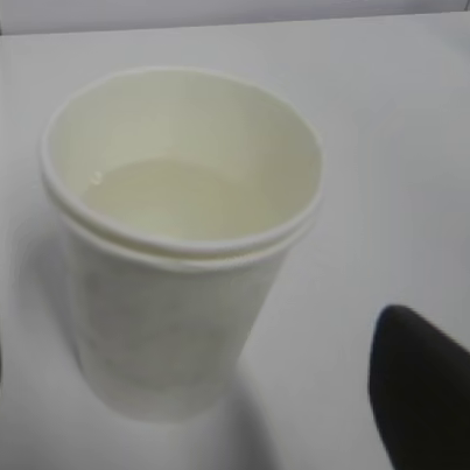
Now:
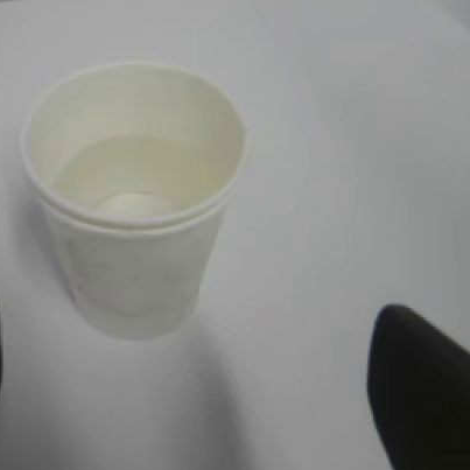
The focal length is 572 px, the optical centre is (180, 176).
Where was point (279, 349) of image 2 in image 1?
[337, 442]
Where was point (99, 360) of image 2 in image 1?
[107, 442]
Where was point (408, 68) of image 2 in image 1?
[462, 126]
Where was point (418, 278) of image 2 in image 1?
out of view
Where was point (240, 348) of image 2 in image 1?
[288, 437]
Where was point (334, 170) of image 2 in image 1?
[389, 229]
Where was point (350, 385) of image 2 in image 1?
out of view
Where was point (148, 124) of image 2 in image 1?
[188, 147]
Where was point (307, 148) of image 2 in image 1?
[357, 202]
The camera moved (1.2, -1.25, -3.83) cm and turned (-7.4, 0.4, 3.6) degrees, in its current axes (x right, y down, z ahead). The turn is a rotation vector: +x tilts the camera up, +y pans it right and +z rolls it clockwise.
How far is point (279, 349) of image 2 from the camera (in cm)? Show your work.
Same point in image 1: (337, 442)
Lens distortion: small
With the camera's turn undone = (337, 442) rotated by (7.4, -0.4, -3.6) degrees = (339, 347)
Disparity in x = 339 - 279 = 60 px
Pixels from centre = 339 - 180 = 159 px
Depth = (focal length · move right - pixels from centre · move ahead) / disparity = (572 · 1.2 - 159 · (-3.83)) / 60 = (686.4 - (-608.97)) / 60 = 1295.37 / 60 = 21.6 cm
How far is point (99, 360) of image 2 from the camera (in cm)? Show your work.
Same point in image 1: (107, 442)
Lens distortion: small
With the camera's turn undone = (107, 442) rotated by (7.4, -0.4, -3.6) degrees = (120, 361)
Disparity in x = 120 - 99 = 21 px
Pixels from centre = 120 - 180 = -60 px
Depth = (focal length · move right - pixels from centre · move ahead) / disparity = (572 · 1.2 - (-60) · (-3.83)) / 21 = (686.4 - 229.8) / 21 = 456.6 / 21 = 21.7 cm
